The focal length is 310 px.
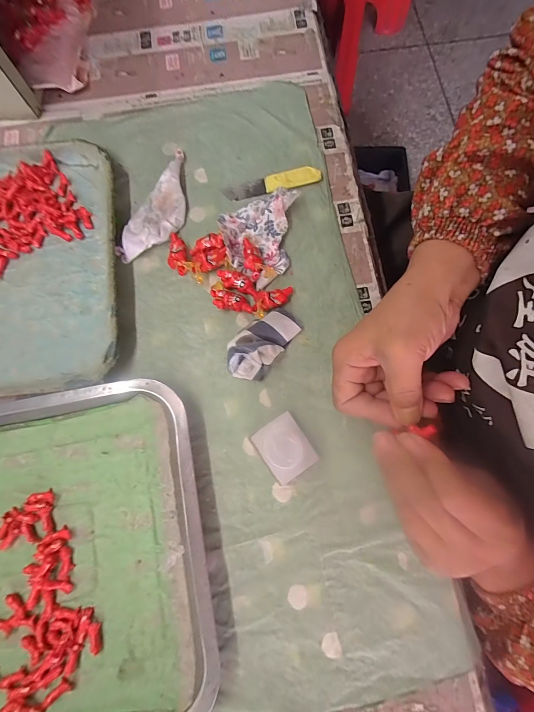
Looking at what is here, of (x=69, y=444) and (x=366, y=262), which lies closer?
(x=69, y=444)

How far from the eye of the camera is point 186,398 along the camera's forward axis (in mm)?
295

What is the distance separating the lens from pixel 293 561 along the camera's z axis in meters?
0.266

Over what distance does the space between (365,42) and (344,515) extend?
177.3 cm

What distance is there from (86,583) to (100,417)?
0.441 feet

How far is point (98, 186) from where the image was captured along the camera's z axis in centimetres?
33.1

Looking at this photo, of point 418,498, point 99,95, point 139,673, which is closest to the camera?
point 418,498

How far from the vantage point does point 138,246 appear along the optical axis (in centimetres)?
31.4

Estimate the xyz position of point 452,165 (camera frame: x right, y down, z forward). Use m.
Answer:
(0.139, -0.142, 0.234)

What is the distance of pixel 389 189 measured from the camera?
3.813 ft

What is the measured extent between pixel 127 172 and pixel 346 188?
0.239 meters

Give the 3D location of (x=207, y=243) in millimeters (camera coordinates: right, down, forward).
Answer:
(-59, -111, 311)

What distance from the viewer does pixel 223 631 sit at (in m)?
0.253

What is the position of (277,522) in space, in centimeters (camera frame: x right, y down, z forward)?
(0.9, 14.4, 27.1)

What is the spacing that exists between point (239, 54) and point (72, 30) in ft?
0.658

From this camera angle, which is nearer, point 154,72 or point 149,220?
point 149,220

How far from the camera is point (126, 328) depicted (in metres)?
0.306

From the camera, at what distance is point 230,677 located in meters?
0.246

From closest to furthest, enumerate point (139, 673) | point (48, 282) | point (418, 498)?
1. point (418, 498)
2. point (139, 673)
3. point (48, 282)

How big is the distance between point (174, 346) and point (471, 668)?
0.365m

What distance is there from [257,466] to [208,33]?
0.502 meters

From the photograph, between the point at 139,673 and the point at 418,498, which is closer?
the point at 418,498

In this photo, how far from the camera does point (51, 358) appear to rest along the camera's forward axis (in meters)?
0.296
